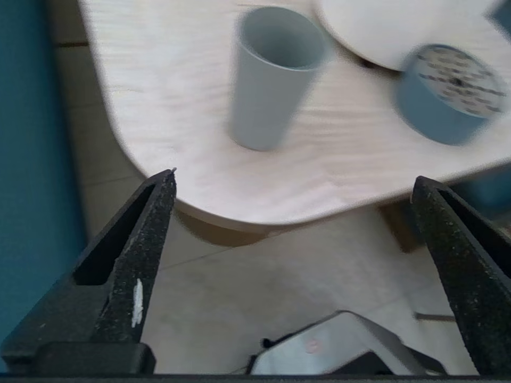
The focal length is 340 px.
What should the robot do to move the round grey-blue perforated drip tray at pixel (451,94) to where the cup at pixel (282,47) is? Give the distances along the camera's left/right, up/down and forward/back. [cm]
left: 20.3 cm; up: 1.3 cm; back: 9.6 cm
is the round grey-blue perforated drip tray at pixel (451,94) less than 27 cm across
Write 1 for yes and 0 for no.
1
